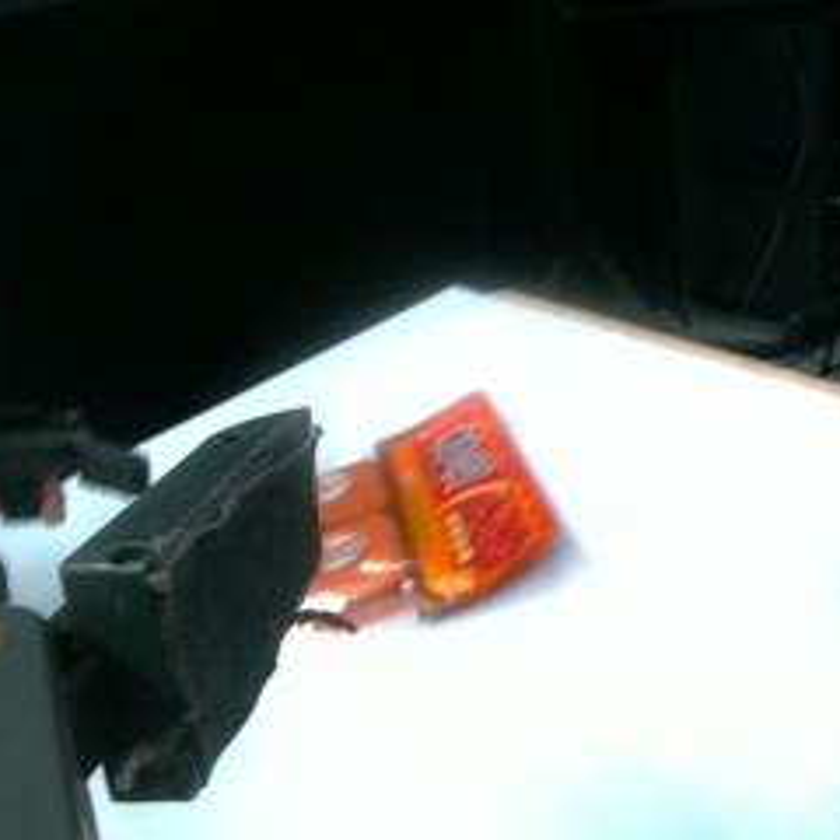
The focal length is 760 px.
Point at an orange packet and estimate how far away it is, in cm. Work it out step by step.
Position in the image: (481, 519)
Edges: (408, 533), (527, 466)
Apparent size = sqrt((527 - 408)^2 + (533 - 466)^2) = 137 px
Physical size: about 8.6 cm
Depth = focal length * physical size / apparent size = 760 * 8.6 / 137 = 47.7 cm
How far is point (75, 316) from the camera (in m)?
1.07
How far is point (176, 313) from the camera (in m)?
1.17
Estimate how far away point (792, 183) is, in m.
1.51
